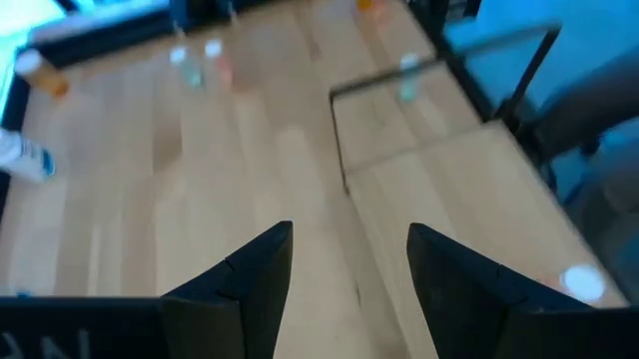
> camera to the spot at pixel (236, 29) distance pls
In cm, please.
60.8
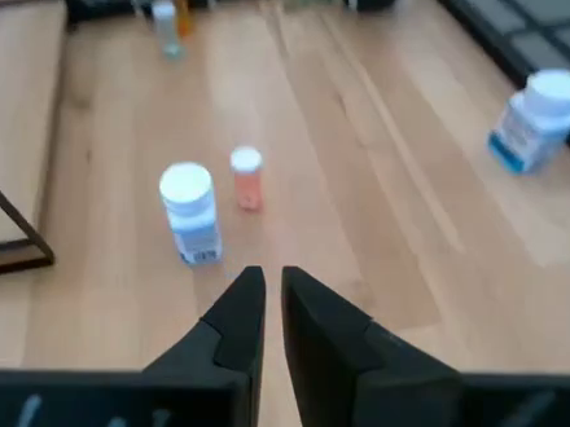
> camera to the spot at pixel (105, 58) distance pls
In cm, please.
54.1
